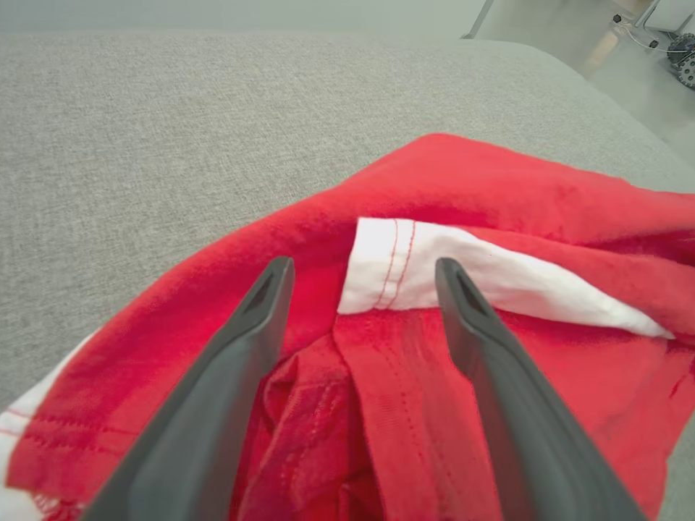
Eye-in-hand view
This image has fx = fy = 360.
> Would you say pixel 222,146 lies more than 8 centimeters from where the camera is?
Yes
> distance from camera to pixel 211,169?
Approx. 16.3 centimeters
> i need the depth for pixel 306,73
Approx. 23.9 centimeters
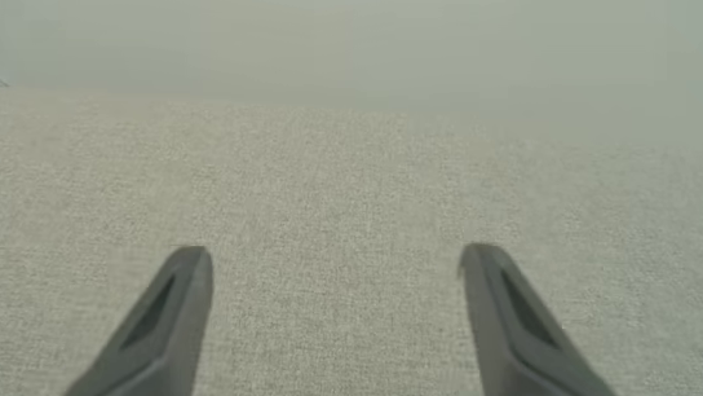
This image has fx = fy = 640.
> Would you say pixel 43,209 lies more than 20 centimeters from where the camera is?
Yes
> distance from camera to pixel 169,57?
Approx. 75.6 centimeters
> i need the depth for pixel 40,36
Approx. 75.5 centimeters
